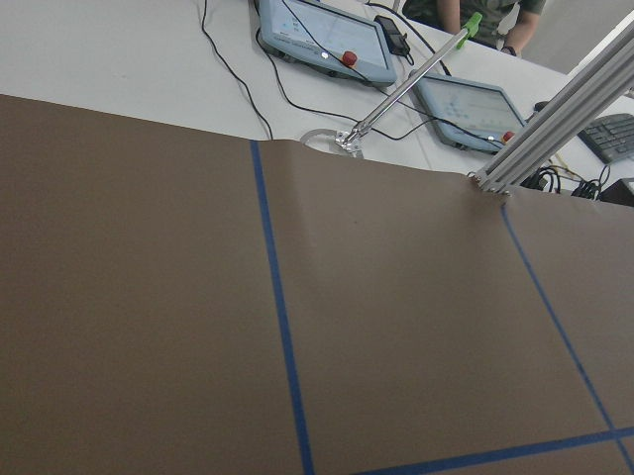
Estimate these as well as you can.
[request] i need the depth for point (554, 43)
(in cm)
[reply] 230 cm
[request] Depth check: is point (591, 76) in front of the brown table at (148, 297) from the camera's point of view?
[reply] No
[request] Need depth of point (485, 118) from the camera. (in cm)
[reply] 114 cm
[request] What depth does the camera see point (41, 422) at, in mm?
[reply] 337 mm
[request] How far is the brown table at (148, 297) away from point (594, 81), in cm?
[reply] 55 cm
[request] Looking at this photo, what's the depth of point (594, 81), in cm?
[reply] 54 cm
